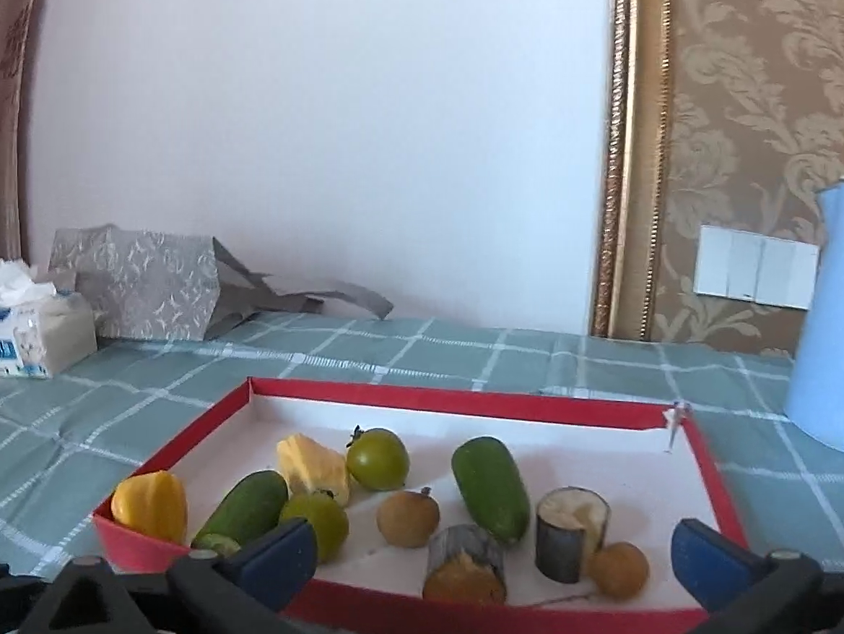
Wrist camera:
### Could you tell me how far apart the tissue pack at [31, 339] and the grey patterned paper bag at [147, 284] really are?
That's roughly 15.8 cm.

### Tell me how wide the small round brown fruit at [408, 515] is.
roughly 3.2 cm

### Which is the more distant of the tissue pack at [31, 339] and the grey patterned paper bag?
My answer is the grey patterned paper bag.

